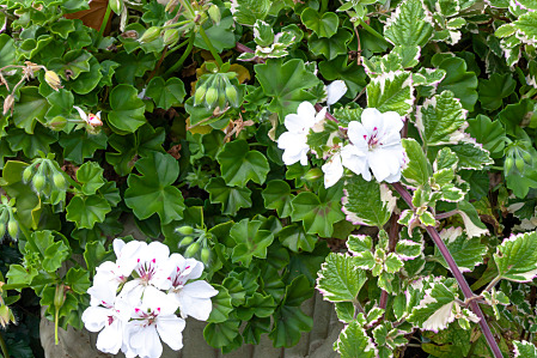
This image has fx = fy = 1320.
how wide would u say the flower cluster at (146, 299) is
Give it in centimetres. 10.7 centimeters
